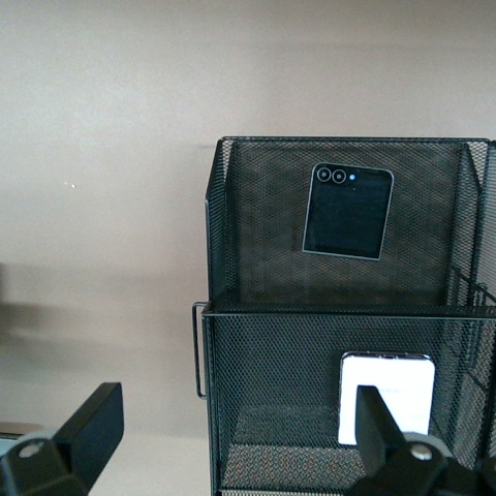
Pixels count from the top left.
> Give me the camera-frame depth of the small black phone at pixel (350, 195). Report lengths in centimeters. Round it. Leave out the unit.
35
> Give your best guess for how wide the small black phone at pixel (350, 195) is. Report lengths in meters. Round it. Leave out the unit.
0.07
